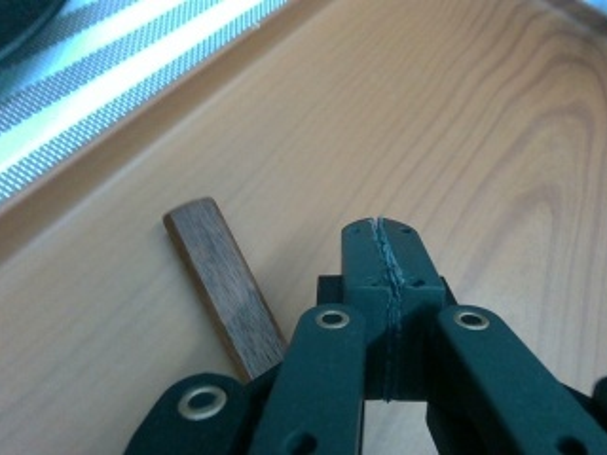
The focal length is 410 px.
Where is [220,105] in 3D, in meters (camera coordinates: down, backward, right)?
(-0.048, -0.163, -0.032)

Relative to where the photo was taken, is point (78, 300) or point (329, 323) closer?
point (329, 323)

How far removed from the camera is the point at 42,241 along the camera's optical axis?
0.411ft

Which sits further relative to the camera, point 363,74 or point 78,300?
point 363,74

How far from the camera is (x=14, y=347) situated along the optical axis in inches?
4.36

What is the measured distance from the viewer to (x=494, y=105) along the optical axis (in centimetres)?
19.7

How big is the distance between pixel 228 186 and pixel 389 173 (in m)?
0.063

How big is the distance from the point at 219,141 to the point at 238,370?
0.270ft

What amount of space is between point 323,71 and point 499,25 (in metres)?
0.130

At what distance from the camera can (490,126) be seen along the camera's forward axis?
0.617ft

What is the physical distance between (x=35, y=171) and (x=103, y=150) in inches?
0.94

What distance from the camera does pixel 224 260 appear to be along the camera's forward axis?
0.125 meters

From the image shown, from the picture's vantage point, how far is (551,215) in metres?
0.167

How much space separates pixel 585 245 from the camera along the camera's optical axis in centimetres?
16.2

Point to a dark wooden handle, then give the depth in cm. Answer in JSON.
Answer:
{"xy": [222, 279], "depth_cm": 12.2}

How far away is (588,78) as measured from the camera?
0.226 metres

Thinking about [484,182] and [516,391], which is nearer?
[516,391]

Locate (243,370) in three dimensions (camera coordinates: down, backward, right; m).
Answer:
(0.038, -0.111, -0.016)
